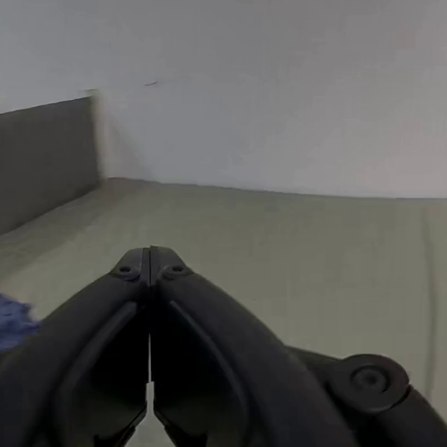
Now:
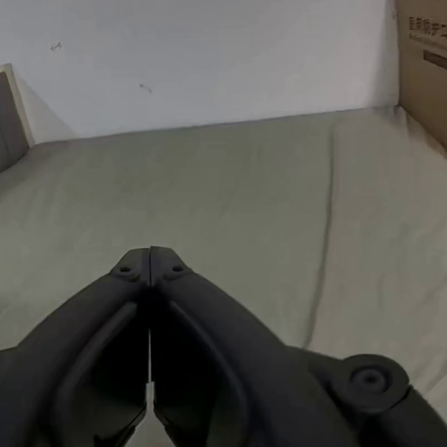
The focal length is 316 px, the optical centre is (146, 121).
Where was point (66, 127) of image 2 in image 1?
[142, 168]
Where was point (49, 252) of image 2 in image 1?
hidden
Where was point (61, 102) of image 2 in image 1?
[143, 141]
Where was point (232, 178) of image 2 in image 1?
[329, 259]
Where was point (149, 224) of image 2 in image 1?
[243, 299]
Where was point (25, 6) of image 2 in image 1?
[125, 34]
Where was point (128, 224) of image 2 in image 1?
hidden
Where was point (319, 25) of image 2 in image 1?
[422, 109]
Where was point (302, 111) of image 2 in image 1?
[390, 195]
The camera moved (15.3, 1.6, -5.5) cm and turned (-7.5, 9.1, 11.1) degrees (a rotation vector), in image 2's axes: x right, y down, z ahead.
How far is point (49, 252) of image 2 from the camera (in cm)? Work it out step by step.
In image 1: hidden, so can't triangulate
Estimated depth ≈ 64.1 cm
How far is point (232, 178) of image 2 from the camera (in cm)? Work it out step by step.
In image 1: (329, 259)
Lens distortion: too large to triangulate
Estimated depth ≈ 77.1 cm
